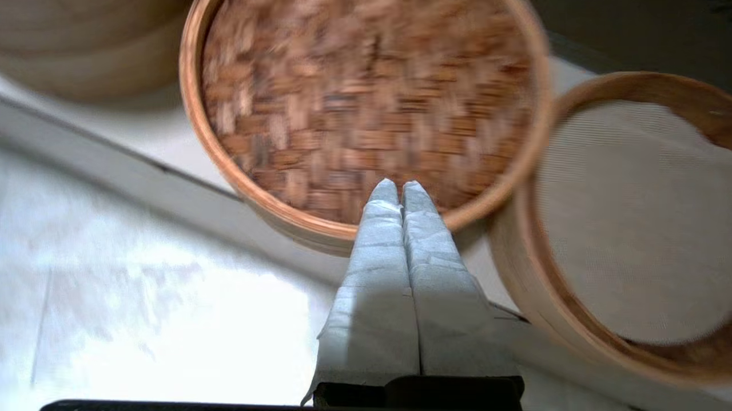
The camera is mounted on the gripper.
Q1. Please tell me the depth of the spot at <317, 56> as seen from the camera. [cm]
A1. The camera is 28.3 centimeters from the spot at <317, 56>.

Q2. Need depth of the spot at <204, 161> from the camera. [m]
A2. It's 0.369 meters away.

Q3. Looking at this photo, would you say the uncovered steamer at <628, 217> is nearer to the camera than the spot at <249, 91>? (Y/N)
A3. N

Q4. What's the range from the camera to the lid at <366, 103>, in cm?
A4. I'd estimate 27.7 centimeters.

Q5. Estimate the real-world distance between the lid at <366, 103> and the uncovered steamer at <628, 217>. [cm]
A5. Somewhere around 25.7 centimeters.

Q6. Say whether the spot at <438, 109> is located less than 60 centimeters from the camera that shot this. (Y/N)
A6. Y

